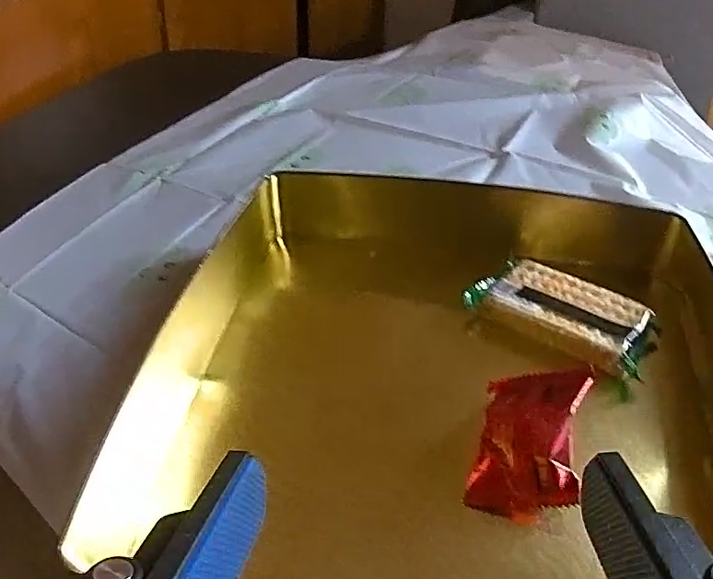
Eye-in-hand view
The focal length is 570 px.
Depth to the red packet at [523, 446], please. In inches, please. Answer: Maybe 8.8 in.
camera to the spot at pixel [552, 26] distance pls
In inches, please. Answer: The spot at pixel [552, 26] sits about 37.8 in away.
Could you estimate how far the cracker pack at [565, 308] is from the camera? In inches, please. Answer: Looks like 11.5 in.
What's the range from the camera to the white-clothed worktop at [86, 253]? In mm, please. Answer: The depth is 389 mm.
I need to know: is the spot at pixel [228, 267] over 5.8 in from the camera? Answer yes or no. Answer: Yes
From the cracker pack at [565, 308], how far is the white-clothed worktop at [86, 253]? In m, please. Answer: The distance is about 0.332 m.
